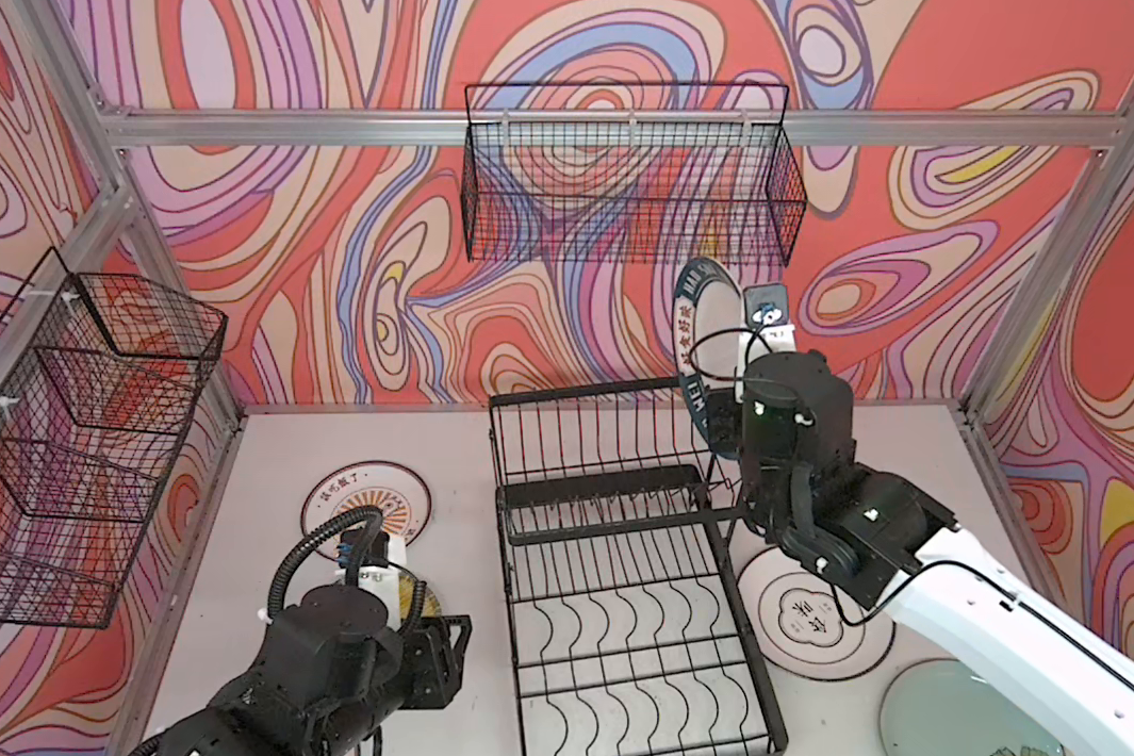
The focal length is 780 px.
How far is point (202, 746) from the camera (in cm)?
46.7
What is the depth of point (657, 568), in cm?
101.3
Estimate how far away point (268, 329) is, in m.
1.15
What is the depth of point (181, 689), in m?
0.94
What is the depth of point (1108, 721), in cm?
43.5
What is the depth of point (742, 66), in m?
0.89
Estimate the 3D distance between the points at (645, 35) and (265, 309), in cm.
63.2
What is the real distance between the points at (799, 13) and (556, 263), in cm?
41.3
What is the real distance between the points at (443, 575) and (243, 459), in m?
0.38
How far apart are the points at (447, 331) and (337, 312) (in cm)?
16.1
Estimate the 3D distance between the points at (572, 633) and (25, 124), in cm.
80.7
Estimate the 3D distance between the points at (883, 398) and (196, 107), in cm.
106.1
